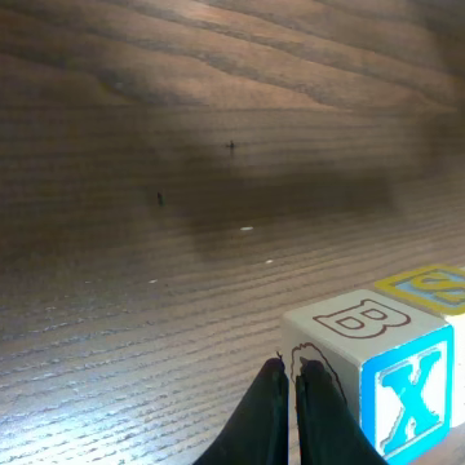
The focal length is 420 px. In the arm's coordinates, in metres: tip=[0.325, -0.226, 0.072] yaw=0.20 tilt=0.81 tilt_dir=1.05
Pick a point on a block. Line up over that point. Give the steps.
Block: pixel (379, 342)
Where the gripper would land: (173, 340)
Error right in the image ≈ 0.010 m
Error up in the image ≈ 0.010 m
Image right, in the arm's axes = (cos(yaw), sin(yaw)) = (cos(0.20), sin(0.20)) = (0.980, 0.199)
Image up, in the arm's axes = (-sin(yaw), cos(yaw)) = (-0.199, 0.980)
Move = error right × image right + error up × image up = 0.010 × (0.980, 0.199) + 0.010 × (-0.199, 0.980) = (0.008, 0.012) m
New position = tip + move = (0.325, -0.226) + (0.008, 0.012) = (0.333, -0.214) m
Distance to move = √(0.008² + 0.012²) = 0.014 m
Lined up to begin with (within 0.02 m)? 0.014 < 0.02, so yes
